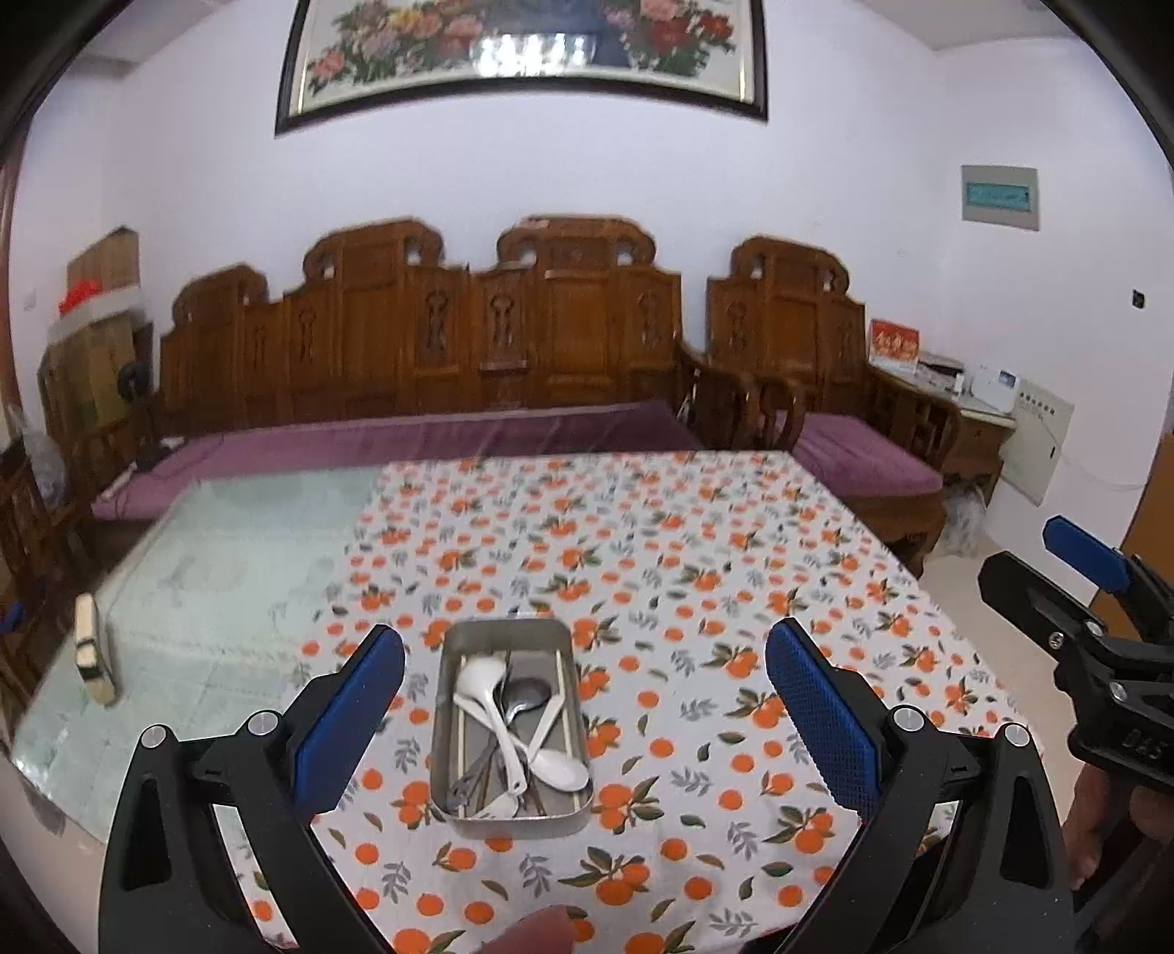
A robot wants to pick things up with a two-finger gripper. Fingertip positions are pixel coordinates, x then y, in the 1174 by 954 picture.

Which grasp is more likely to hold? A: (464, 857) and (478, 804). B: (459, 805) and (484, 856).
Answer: A

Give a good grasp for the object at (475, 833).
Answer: [[478, 755], [529, 713]]

